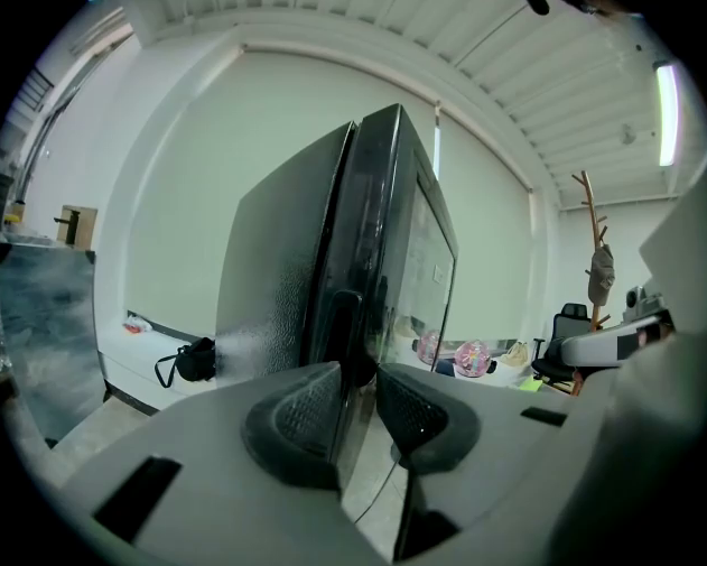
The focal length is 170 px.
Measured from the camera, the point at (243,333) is 170 mm away.
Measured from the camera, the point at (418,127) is 944 mm away.
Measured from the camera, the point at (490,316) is 1249 mm away.
